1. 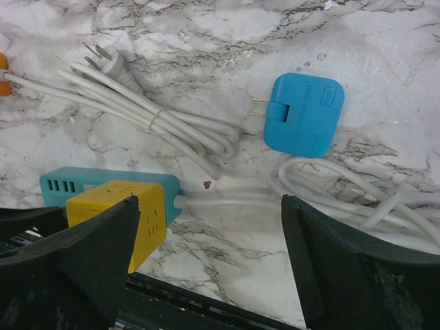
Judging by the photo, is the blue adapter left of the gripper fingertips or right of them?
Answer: right
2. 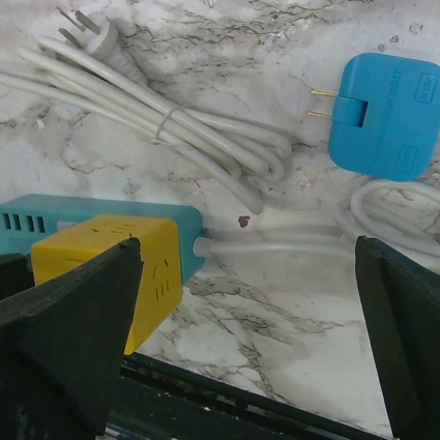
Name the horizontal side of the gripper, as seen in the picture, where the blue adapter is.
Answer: right
